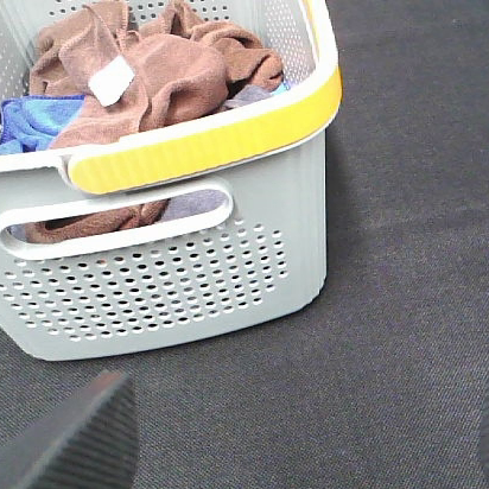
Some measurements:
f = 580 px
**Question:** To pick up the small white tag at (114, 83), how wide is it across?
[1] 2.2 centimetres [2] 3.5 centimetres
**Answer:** 2

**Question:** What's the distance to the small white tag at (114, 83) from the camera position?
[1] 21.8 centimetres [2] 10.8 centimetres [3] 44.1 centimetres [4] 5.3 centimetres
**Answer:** 3

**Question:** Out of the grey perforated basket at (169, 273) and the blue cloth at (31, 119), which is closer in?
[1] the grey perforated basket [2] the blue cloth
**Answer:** 1

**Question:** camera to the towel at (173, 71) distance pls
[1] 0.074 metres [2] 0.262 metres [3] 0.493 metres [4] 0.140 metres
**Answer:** 3

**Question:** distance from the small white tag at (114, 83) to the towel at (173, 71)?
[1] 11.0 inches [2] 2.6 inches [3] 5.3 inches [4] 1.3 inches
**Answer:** 2

